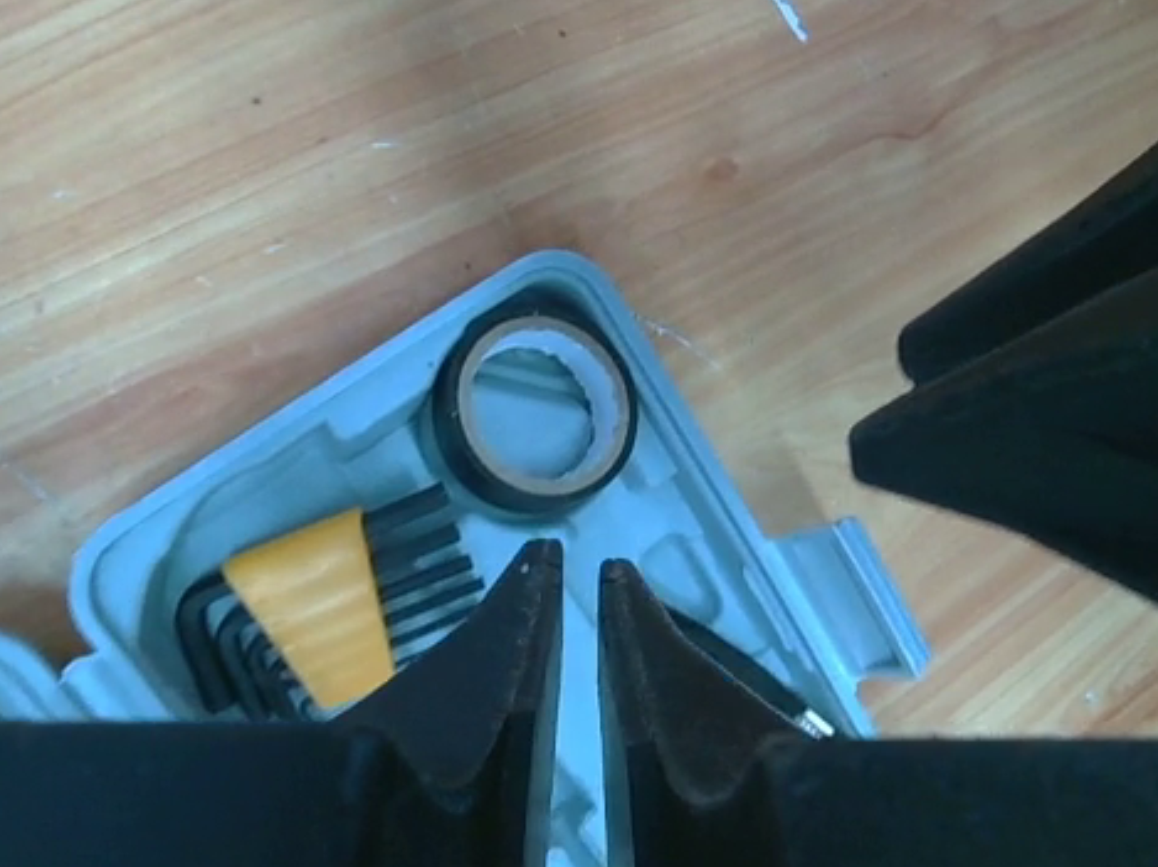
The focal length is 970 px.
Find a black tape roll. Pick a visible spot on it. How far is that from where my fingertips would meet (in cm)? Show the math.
Where the fingertips would meet: at (575, 573), depth: about 14.9 cm
Black tape roll: at (541, 322), depth: about 20.1 cm
Ahead = object depth - fingertip depth = 20.1 - 14.9 = 5.2 cm
Right of the fingertips: about -0.7 cm
Down from the fingertips: about -4.6 cm
Distance = sqrt(ahead^2 + right^2 + down^2) = sqrt(5.2^2 + (-0.7)^2 + (-4.6)^2) = 7.0 cm
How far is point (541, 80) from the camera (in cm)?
22.0
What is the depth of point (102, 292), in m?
0.19
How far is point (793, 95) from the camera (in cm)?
24.2
